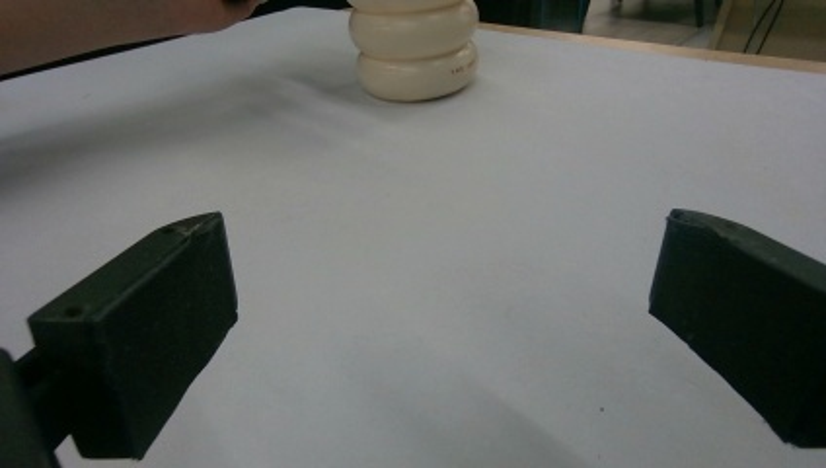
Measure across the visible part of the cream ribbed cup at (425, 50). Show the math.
Physical span ~ 9.2 cm
Edges: (359, 50), (476, 50)
Apparent span = 476 - 359 = 117 px
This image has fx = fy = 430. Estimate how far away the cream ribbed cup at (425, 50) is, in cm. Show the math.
Depth = focal length * physical span / apparent span = 430 * 9.2 / 117 = 33.8 cm
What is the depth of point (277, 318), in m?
0.173
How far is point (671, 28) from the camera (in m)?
2.712
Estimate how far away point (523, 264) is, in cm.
18.5
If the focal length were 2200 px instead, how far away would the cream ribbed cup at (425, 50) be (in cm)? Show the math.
Depth = focal length * physical span / apparent span = 2200 * 9.2 / 117 = 173.0 cm
